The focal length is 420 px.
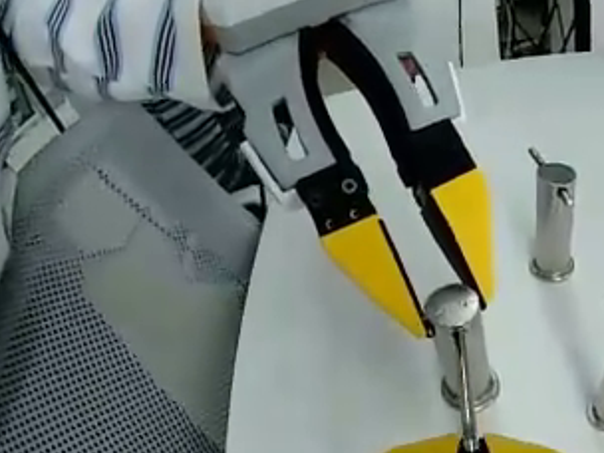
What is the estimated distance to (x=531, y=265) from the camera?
20.9cm

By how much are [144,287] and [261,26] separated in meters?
0.179

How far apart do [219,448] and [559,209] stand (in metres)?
0.242

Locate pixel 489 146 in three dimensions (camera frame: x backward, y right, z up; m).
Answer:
(-0.320, 0.152, 0.069)

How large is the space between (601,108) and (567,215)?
0.782ft

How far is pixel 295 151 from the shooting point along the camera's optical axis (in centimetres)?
15.3

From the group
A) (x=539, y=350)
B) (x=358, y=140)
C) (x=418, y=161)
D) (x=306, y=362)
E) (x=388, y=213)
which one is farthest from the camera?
(x=358, y=140)

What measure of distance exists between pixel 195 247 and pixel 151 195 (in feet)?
0.161

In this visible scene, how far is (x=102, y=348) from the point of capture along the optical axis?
226 mm

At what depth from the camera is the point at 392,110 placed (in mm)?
154

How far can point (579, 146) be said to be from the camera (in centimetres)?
28.0

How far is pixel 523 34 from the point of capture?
1.968m

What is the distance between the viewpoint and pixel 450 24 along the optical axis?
1.741m

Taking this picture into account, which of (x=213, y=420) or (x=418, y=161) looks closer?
(x=418, y=161)

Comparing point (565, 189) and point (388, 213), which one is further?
point (388, 213)

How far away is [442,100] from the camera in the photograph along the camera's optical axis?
0.146m

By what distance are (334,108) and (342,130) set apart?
7.0 centimetres

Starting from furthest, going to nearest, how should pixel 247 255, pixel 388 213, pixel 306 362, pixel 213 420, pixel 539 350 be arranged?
pixel 247 255, pixel 388 213, pixel 213 420, pixel 306 362, pixel 539 350

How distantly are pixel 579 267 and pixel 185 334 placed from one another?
0.244 metres

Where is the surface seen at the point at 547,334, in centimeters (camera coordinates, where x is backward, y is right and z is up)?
(-17.3, 11.6, -5.3)

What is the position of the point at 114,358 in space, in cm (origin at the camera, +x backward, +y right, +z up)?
(-22.7, -11.8, -7.3)

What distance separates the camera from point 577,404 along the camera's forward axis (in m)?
0.141

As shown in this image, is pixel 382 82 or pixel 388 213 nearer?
pixel 382 82
